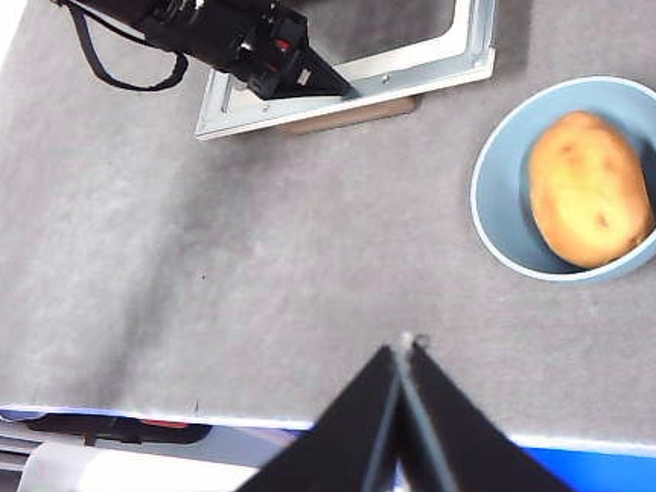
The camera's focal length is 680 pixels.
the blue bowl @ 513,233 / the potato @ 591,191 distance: 61 mm
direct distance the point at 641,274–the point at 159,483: 409 mm
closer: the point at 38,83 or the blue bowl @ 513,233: the blue bowl @ 513,233
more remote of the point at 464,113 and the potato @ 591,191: the point at 464,113
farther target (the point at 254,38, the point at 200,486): the point at 200,486
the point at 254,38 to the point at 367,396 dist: 385 mm
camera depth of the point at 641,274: 376 mm
